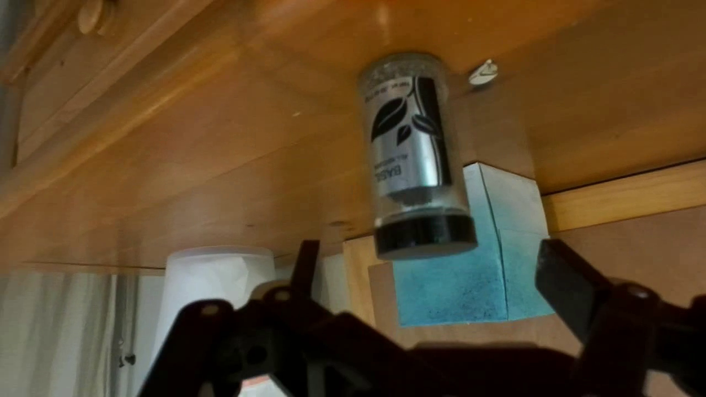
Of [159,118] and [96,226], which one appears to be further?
[96,226]

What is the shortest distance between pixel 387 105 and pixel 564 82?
0.368 feet

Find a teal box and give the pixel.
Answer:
(458,286)

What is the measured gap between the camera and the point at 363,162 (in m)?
0.31

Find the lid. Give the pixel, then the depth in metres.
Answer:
[426, 234], 0.162 metres

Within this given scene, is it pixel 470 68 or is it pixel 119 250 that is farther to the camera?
pixel 119 250

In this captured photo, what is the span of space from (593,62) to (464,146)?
10.7 cm

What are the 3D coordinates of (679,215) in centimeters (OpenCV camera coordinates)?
(30.8, 1.4, 38.5)

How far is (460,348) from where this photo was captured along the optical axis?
96 mm

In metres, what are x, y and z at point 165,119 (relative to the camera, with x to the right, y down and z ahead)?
(-0.102, -0.044, 0.216)

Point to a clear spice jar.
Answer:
(411, 138)

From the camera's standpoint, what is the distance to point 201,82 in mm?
188

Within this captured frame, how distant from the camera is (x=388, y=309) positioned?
55.2 centimetres

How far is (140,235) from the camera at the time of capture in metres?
0.46

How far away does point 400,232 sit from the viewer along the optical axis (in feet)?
0.54

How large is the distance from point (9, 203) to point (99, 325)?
2.997ft

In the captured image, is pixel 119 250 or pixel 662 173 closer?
pixel 662 173

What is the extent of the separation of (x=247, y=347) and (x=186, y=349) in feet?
0.07

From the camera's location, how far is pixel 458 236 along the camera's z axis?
0.542 ft

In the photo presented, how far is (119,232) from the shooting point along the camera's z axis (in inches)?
17.30
